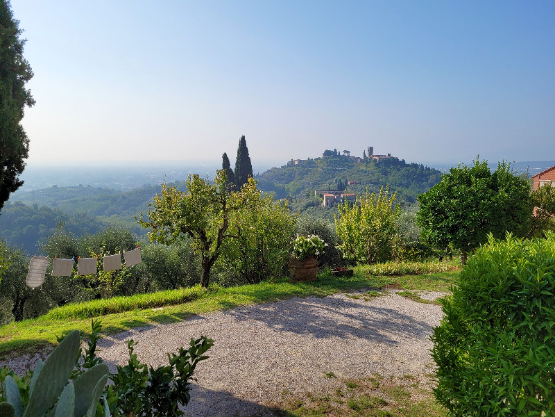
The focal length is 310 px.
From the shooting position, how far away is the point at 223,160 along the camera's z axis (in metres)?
58.2

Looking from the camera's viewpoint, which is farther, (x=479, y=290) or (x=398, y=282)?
(x=398, y=282)

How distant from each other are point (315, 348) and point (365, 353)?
1.07 meters

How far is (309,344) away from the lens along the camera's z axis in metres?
7.04

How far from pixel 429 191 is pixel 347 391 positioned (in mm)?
10525

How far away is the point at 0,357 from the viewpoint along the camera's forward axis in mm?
6289

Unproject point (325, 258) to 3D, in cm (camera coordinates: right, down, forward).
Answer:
(314, 333, 2039)

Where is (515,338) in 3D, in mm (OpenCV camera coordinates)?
(2250, 1225, 2918)

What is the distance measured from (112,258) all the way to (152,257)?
315 inches

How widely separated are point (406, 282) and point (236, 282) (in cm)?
977

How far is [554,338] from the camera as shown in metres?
2.78

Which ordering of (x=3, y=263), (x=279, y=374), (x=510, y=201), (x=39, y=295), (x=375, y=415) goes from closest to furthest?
(x=375, y=415) → (x=279, y=374) → (x=3, y=263) → (x=510, y=201) → (x=39, y=295)

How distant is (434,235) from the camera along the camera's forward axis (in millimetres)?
12820

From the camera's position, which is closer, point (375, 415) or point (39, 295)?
point (375, 415)

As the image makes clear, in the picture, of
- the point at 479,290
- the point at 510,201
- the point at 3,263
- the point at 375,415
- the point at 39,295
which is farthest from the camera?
the point at 39,295

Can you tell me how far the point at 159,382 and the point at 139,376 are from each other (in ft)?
0.74

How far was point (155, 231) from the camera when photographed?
33.0 ft

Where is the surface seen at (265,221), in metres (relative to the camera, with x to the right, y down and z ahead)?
(-0.50, 0.53, 12.74)

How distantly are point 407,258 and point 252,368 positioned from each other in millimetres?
13438

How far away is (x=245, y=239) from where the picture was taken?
12.4 meters

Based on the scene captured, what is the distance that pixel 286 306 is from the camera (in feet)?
30.9

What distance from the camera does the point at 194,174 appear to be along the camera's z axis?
414 inches

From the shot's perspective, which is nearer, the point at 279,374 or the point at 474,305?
the point at 474,305
